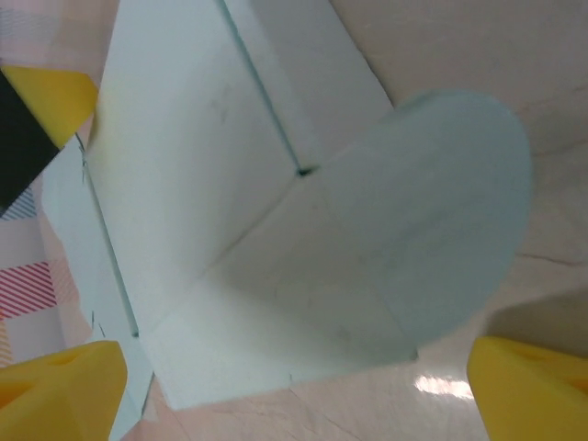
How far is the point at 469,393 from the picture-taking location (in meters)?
0.098

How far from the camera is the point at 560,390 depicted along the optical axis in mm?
64

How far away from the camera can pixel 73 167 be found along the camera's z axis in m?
0.380

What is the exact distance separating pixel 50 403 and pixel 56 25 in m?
0.400

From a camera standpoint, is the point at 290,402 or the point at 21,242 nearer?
the point at 290,402

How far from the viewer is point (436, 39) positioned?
0.090 meters

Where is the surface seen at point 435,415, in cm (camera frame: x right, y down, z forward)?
(4.4, 5.8, 10.7)

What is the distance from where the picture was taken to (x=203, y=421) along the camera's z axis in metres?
0.235

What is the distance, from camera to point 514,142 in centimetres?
8.0

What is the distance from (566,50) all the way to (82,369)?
0.393 ft

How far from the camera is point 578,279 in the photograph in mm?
76

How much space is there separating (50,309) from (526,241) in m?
0.786

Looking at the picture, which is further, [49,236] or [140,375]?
[49,236]

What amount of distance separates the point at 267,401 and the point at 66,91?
6.72 inches

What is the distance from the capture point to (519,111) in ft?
0.260

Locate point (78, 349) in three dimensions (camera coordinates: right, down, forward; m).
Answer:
(-0.050, 0.030, 0.084)

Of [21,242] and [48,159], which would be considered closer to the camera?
[48,159]
